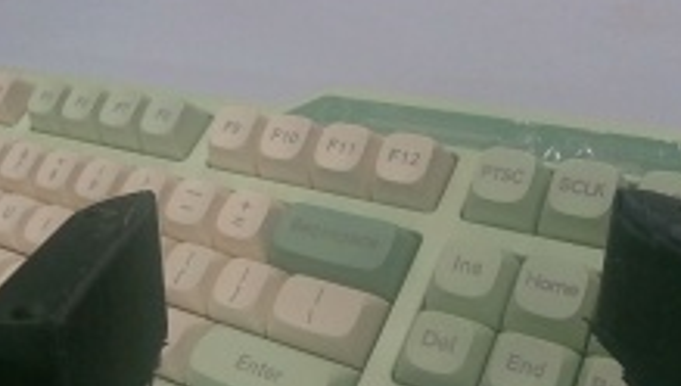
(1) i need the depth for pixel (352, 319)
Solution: From the viewpoint of this photo, pixel (352, 319) is 0.16 meters away.
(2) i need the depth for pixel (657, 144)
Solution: From the viewpoint of this photo, pixel (657, 144) is 0.17 meters away.
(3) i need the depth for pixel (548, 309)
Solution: From the viewpoint of this photo, pixel (548, 309) is 0.14 meters away.
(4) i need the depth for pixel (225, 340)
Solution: From the viewpoint of this photo, pixel (225, 340) is 0.16 meters away.
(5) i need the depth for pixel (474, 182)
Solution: From the viewpoint of this photo, pixel (474, 182) is 0.17 meters away.
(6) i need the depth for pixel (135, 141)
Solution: From the viewpoint of this photo, pixel (135, 141) is 0.22 meters away.
